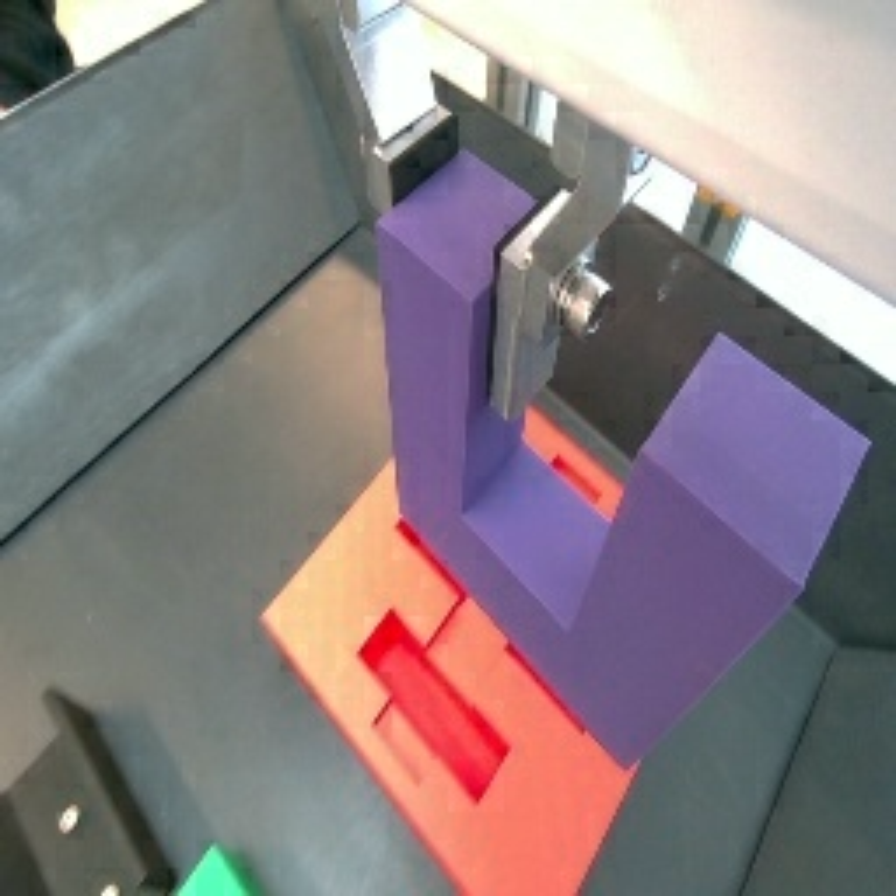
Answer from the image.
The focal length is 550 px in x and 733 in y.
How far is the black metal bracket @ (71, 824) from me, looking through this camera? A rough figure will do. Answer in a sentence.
In camera coordinates, the black metal bracket @ (71, 824) has a depth of 14 in.
